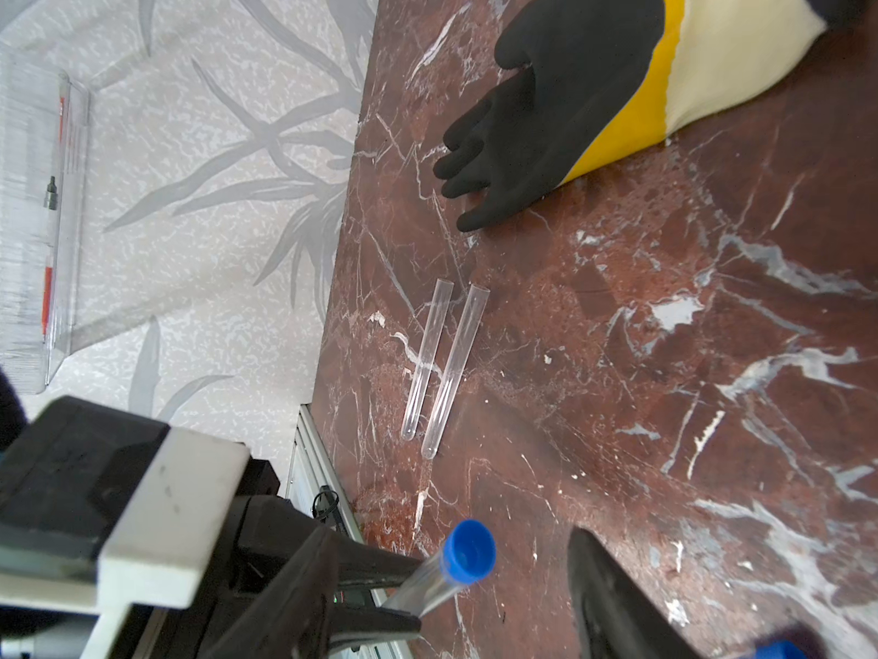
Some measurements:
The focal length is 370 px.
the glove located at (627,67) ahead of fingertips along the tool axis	6 inches
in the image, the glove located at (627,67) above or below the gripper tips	above
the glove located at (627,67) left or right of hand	right
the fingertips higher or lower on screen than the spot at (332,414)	lower
